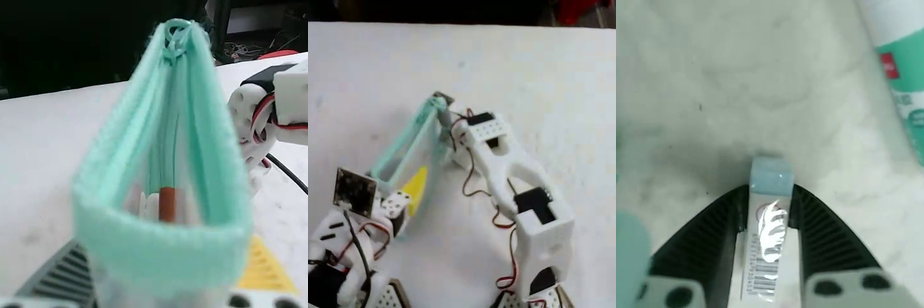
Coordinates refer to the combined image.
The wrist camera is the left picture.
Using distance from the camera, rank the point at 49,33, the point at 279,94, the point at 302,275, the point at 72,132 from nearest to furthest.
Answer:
the point at 279,94 < the point at 302,275 < the point at 72,132 < the point at 49,33

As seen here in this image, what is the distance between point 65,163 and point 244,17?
217.8 centimetres

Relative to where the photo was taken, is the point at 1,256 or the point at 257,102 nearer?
the point at 257,102

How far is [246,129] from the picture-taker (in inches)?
6.94

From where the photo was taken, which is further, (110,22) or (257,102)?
(110,22)

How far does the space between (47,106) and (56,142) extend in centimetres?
8.8

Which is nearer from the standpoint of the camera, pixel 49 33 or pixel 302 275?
pixel 302 275

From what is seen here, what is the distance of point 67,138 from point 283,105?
307 millimetres

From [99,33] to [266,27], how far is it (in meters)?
2.060

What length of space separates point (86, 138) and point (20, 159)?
0.087 metres

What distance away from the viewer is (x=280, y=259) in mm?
274

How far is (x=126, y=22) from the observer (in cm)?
51.7

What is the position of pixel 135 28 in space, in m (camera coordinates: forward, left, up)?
(0.533, 0.034, 0.230)

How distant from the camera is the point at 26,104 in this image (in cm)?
44.9

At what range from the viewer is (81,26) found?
0.500 metres

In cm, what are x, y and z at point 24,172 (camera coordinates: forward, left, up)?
(35.1, 15.7, -2.2)

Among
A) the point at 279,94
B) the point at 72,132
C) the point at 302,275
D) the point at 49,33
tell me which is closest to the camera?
the point at 279,94

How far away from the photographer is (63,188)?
0.333 metres

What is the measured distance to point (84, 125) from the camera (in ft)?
1.372

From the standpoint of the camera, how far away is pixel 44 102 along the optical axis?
0.452 metres

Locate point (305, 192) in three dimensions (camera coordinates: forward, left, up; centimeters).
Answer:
(33.4, -17.3, -4.4)

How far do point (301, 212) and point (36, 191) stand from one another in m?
0.293

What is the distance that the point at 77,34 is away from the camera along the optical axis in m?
0.513
